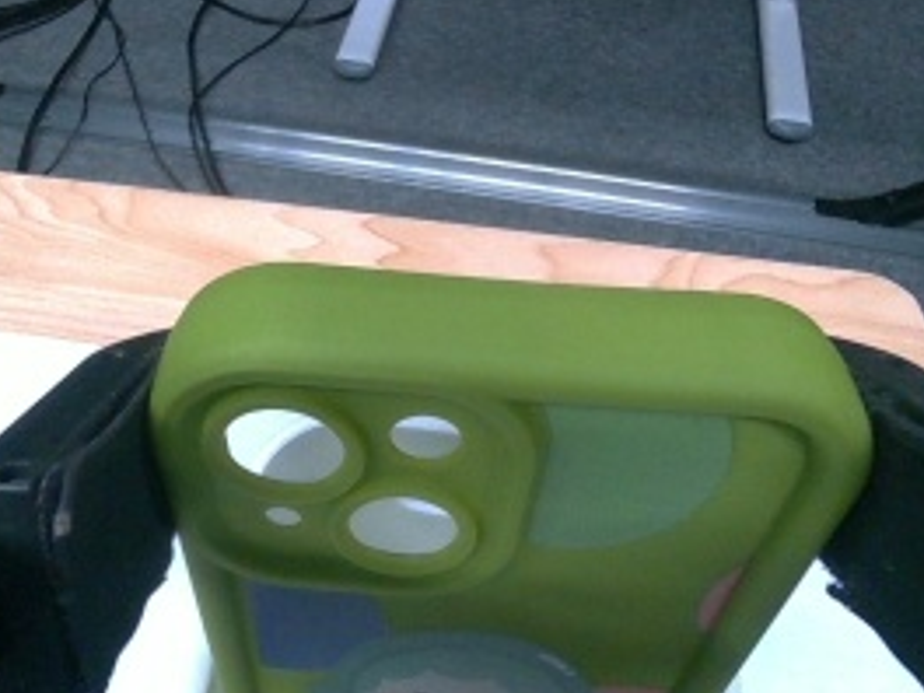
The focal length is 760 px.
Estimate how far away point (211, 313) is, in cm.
7.4
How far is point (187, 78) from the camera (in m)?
1.349
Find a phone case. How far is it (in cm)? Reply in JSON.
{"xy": [516, 481], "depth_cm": 7.6}
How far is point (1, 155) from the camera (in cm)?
122.9
